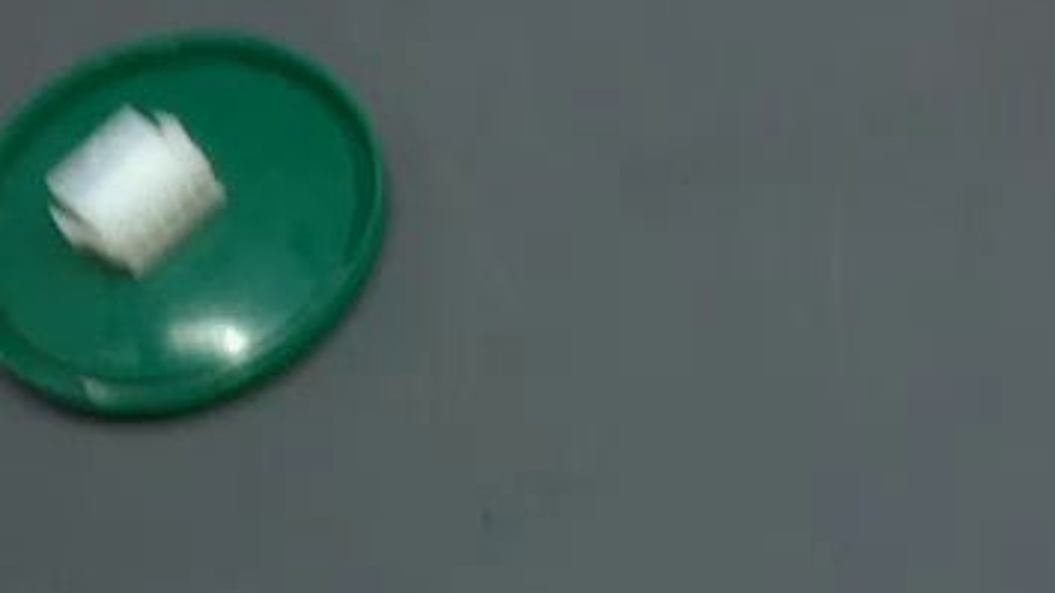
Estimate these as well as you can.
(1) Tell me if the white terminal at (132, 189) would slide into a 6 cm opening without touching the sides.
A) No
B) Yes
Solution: B
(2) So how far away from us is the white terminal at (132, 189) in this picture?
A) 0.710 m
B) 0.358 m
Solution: B
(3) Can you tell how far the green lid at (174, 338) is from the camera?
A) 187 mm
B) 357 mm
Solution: B
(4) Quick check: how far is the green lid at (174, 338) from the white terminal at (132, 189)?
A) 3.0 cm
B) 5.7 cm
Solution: A
